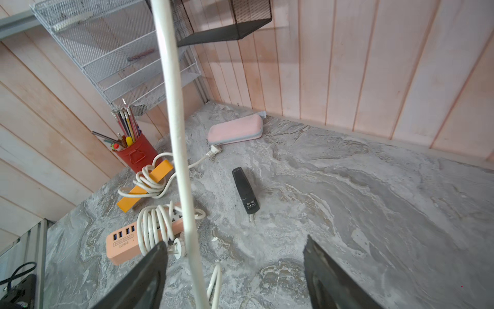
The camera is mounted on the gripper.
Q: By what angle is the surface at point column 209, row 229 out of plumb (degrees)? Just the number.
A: 90
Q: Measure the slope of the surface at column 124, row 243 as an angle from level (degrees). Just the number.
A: 18
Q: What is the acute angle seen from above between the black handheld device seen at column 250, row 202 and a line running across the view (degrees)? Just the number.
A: 70
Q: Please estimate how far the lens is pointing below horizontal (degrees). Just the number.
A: 42
